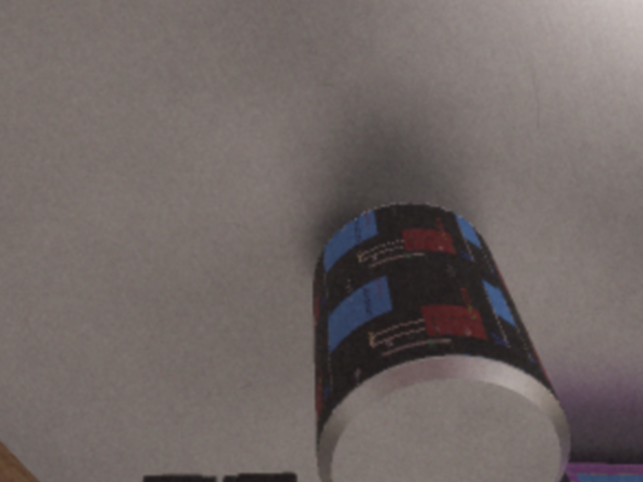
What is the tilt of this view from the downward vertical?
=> ~27 degrees.
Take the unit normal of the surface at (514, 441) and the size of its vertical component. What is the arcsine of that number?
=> ~90 degrees.
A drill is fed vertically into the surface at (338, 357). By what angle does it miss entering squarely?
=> ~90 degrees.
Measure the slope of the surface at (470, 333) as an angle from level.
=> ~90 degrees.
